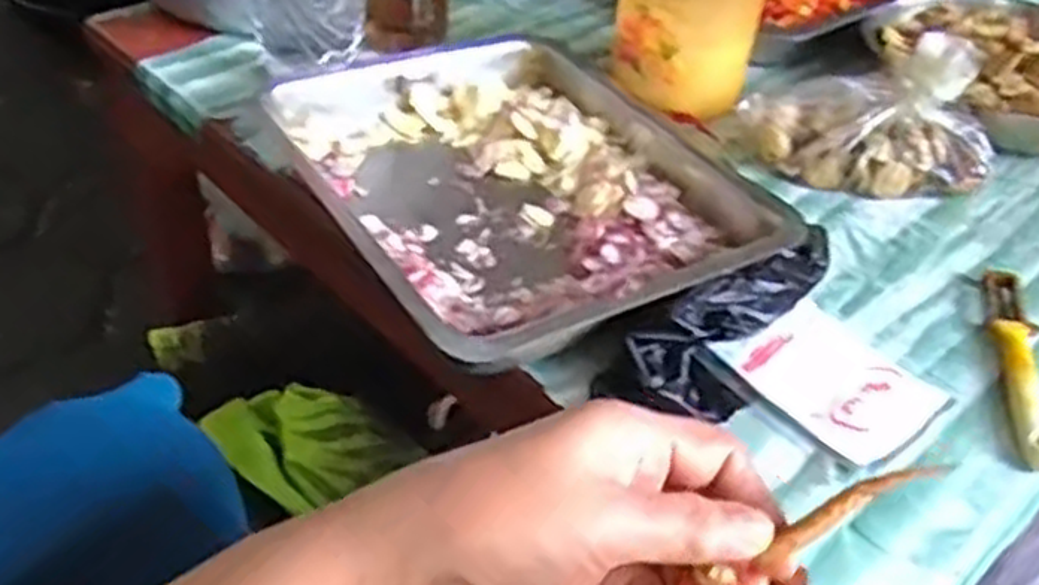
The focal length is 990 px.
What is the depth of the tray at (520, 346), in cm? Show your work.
Opposite edges: (264, 104), (803, 237)
True size ≈ 38.6 cm
Size in pixels = √((803 − 264)² + (237 − 104)²) = 555 px
Depth = focal length × true size / size in pixels = 990 × 38.6 / 555 = 68.9 cm
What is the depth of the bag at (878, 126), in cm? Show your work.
Opposite edges: (732, 146), (977, 120)
True size ≈ 18.8 cm
Size in pixels = √((977 − 732)² + (146 − 120)²) = 246 px
Depth = focal length × true size / size in pixels = 990 × 18.8 / 246 = 75.7 cm
